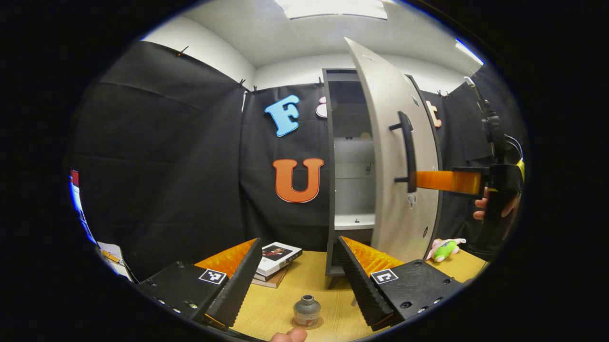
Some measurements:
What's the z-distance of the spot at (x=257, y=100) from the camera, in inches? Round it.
Approximately 41 inches.
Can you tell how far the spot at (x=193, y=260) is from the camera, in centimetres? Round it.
Approximately 54 centimetres.
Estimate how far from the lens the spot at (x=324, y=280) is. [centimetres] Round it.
Depth: 47 centimetres.
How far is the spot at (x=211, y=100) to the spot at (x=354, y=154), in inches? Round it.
Approximately 36 inches.
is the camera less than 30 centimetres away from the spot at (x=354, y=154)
No.
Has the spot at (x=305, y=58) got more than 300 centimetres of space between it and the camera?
No.
